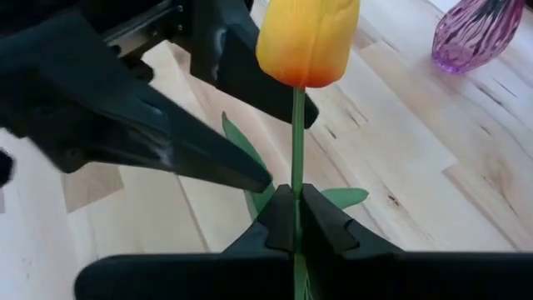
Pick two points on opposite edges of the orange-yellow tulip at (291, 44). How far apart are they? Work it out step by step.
True size ≈ 3.1 cm
Edges: (257, 44), (350, 44)
Size in pixels = 350 − 257 = 93 px
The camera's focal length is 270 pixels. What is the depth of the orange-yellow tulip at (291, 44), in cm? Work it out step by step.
Depth = focal length × true size / size in pixels = 270 × 3.1 / 93 = 9.0 cm
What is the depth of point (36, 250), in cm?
20.4
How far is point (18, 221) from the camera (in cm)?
21.3
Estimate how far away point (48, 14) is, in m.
0.084
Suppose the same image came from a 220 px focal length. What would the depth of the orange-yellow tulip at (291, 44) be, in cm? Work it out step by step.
Depth = focal length × true size / size in pixels = 220 × 3.1 / 93 = 7.3 cm
